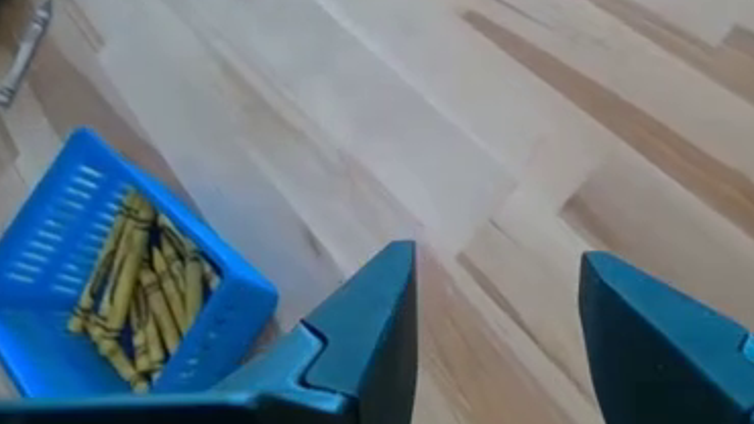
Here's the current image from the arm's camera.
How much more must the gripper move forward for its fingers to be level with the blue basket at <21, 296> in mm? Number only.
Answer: 220
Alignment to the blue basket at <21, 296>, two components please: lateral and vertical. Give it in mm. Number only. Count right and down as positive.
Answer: [-252, 144]
